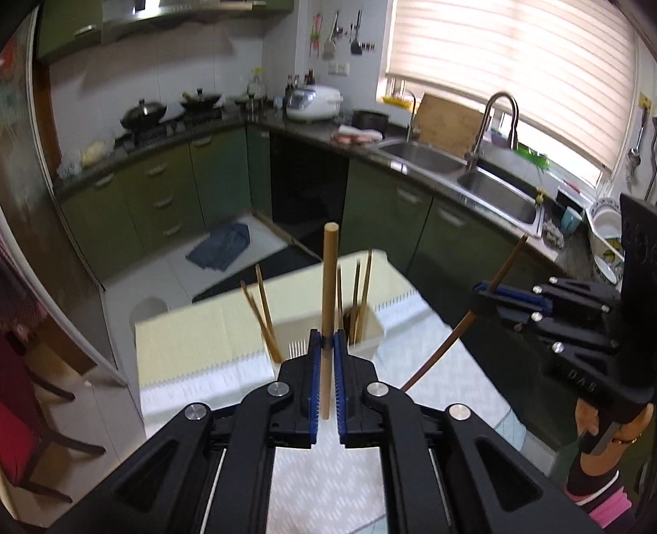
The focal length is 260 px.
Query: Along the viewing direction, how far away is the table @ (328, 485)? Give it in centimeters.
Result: Around 27.8 cm.
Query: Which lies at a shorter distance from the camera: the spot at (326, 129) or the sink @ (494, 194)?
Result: Going with the sink @ (494, 194).
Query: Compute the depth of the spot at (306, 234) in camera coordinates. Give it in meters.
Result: Depth: 1.564 m.
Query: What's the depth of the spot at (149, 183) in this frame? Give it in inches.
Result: The depth is 47.9 in.
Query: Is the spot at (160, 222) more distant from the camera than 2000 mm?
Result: no
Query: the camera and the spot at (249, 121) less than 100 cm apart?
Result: no
